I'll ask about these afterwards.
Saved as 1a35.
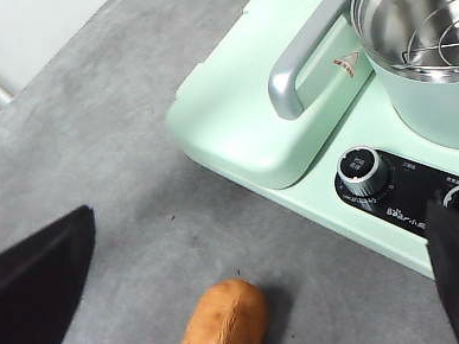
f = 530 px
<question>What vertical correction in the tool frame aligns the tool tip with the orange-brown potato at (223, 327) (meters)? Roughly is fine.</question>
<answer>Around 0.23 m down, I think.</answer>
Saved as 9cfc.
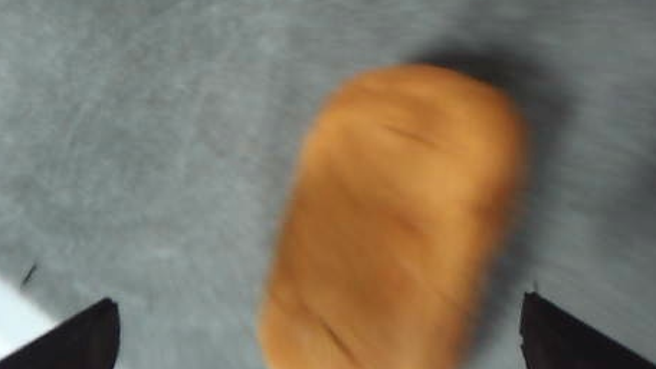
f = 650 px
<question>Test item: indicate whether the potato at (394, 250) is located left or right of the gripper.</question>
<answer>Right.</answer>
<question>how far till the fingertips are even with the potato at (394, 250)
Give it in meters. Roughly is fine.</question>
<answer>0.01 m along the approach axis.</answer>
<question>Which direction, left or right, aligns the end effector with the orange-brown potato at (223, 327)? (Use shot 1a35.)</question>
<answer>Left!</answer>
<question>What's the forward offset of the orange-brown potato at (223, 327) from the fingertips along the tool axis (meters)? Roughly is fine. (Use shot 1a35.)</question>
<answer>Around 0.20 m forward.</answer>
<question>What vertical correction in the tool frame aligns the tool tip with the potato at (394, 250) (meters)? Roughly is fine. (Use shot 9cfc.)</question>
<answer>Looks like 0.01 m up.</answer>
